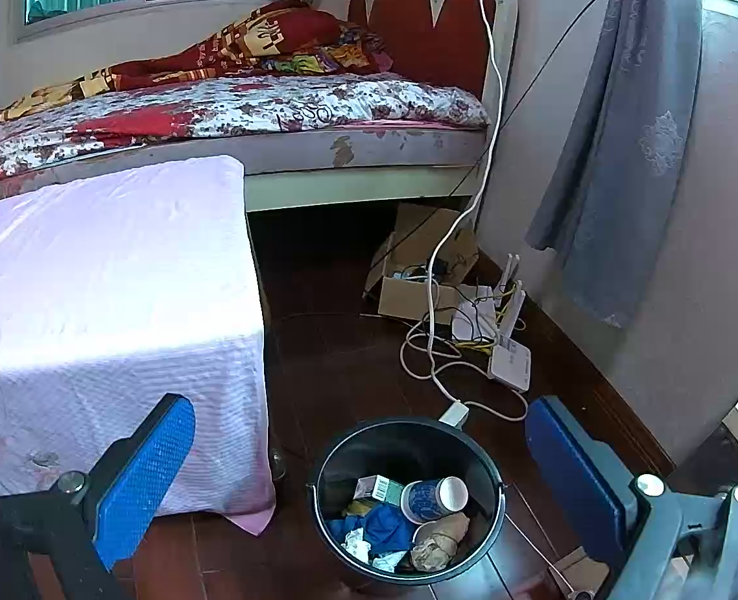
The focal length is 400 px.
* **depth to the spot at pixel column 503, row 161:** 1072 millimetres
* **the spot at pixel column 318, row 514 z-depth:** 408 millimetres
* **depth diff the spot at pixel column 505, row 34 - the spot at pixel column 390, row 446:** 310 millimetres
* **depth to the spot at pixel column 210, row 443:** 444 millimetres
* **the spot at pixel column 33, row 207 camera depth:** 550 millimetres
